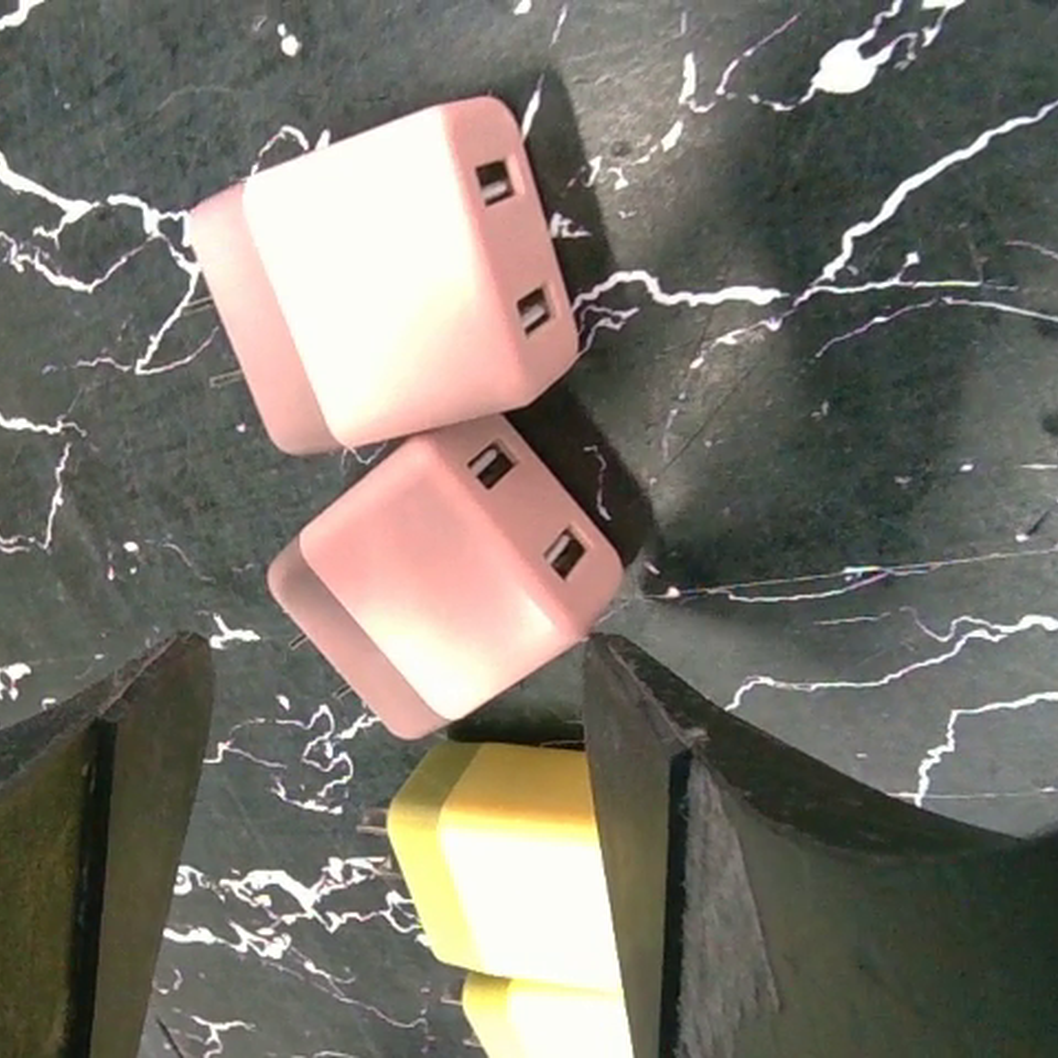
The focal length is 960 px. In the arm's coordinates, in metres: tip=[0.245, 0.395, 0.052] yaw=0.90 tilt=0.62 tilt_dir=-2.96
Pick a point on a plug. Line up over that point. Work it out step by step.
Plug: pixel (380, 263)
Where the gripper would land: (404, 639)
Offset right in the image ≈ -0.004 m
Offset up in the image ≈ 0.058 m
Image right, in the arm's axes = (cos(yaw), sin(yaw)) = (cos(0.90), sin(0.90)) = (0.622, 0.783)
Image up, in the arm's axes = (-sin(yaw), cos(yaw)) = (-0.783, 0.622)
Move = offset right × image right + offset up × image up = -0.004 × (0.622, 0.783) + 0.058 × (-0.783, 0.622) = (-0.048, 0.033) m
Target = tip + move = (0.245, 0.395) + (-0.048, 0.033) = (0.197, 0.428) m
Distance to move = √((-0.048)² + 0.033²) = 0.058 m
Lined up before the move (within 0.02 m)? 0.058 ≥ 0.02, so no
